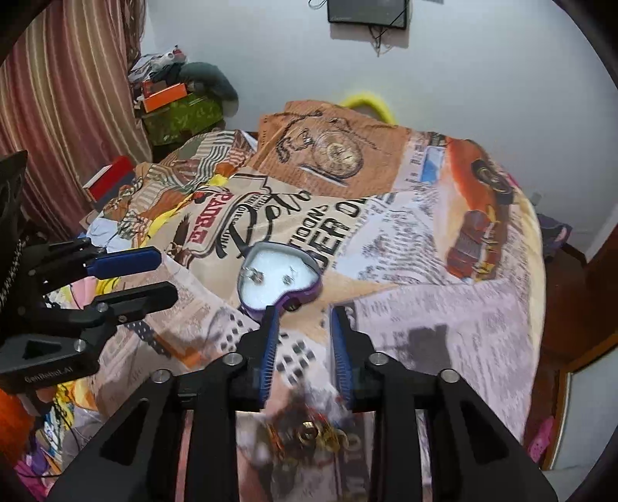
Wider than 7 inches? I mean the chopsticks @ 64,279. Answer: No chopsticks in view, so I can't say.
